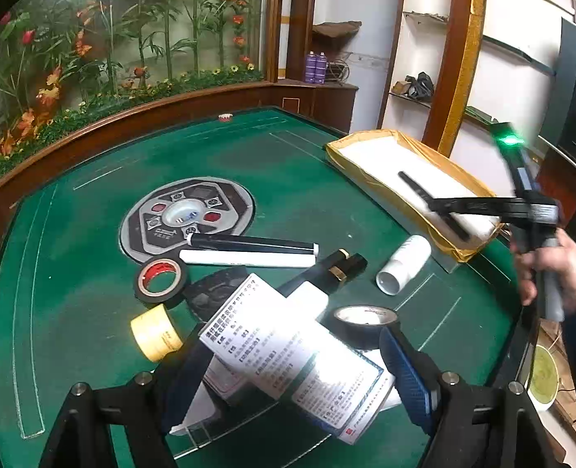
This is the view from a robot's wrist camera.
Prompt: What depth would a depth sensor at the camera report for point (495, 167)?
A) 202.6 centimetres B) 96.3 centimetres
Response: B) 96.3 centimetres

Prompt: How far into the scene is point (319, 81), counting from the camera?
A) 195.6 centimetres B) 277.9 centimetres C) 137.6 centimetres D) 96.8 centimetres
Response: C) 137.6 centimetres

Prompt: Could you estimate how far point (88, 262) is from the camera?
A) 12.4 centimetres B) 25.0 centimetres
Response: B) 25.0 centimetres

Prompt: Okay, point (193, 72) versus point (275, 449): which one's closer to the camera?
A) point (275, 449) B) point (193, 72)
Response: A) point (275, 449)

